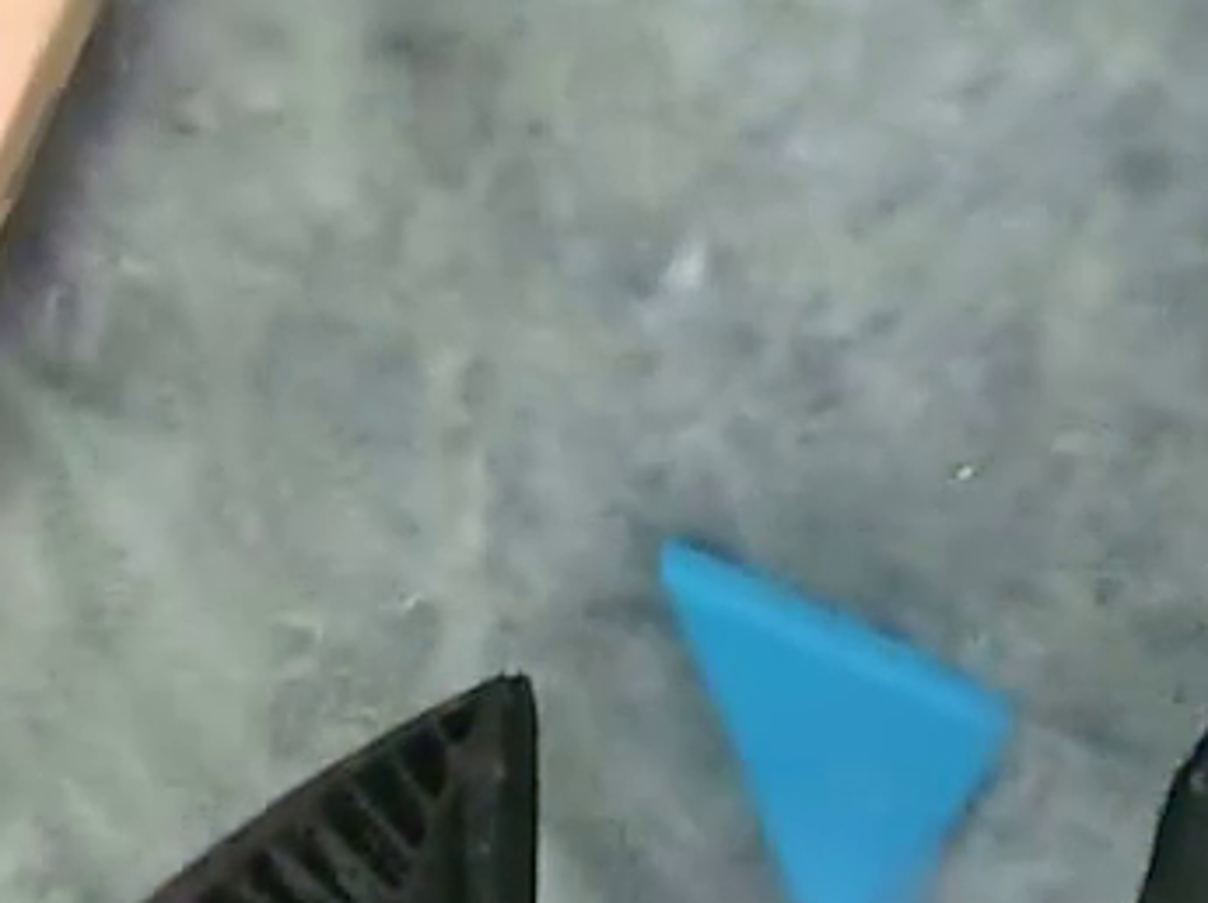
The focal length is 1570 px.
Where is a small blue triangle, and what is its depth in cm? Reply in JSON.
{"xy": [842, 754], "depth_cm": 14.2}
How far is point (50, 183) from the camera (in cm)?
13.2
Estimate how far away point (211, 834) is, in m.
0.145
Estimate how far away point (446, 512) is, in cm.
14.1
